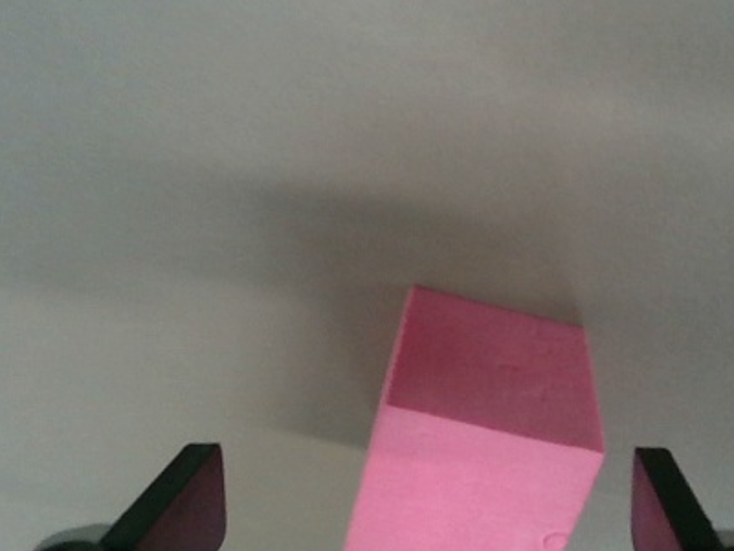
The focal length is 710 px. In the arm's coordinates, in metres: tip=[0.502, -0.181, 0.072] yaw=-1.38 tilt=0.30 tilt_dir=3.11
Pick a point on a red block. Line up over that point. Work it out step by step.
Red block: at (485, 450)
Spot straight below the gripper: (436, 432)
Error right in the picture ~ 0.012 m
Error up in the picture ~ -0.006 m
Picture right, in the arm's axes = (cos(yaw), sin(yaw)) = (cos(-1.38), sin(-1.38)) = (0.190, -0.982)
Picture up, in the arm's axes = (-sin(yaw), cos(yaw)) = (0.982, 0.190)
Move = error right * picture right + error up * picture up = 0.012 * (0.190, -0.982) + (-0.006) * (0.982, 0.190) = (-0.004, -0.013) m
Target = tip + move = (0.502, -0.181) + (-0.004, -0.013) = (0.498, -0.194) m
Length of the move = sqrt((-0.004)**2 + (-0.013)**2) = 0.014 m
Lined up before the move (within 0.02 m)? 0.014 < 0.02, so yes
